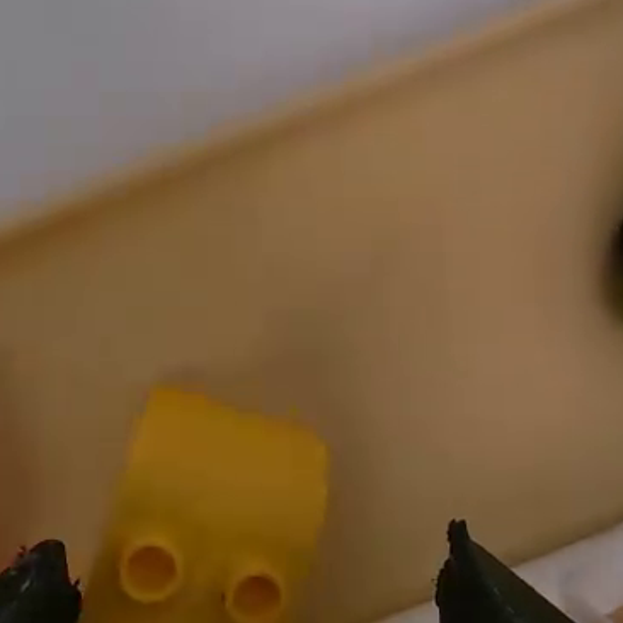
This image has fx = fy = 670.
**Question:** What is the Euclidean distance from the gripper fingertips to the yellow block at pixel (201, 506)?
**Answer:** roughly 1.3cm

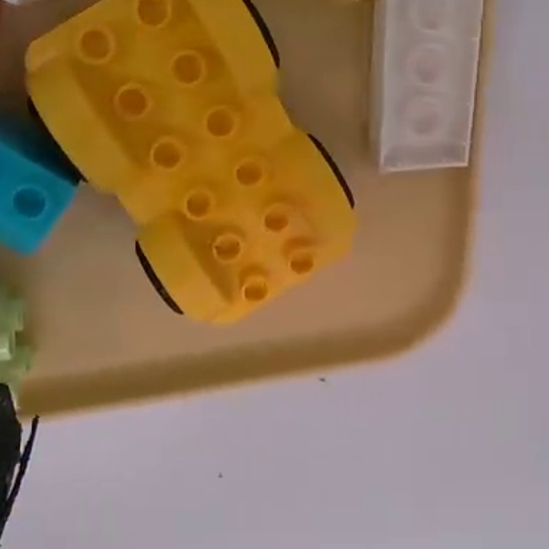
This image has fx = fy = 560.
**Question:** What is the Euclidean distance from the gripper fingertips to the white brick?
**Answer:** roughly 12.1cm

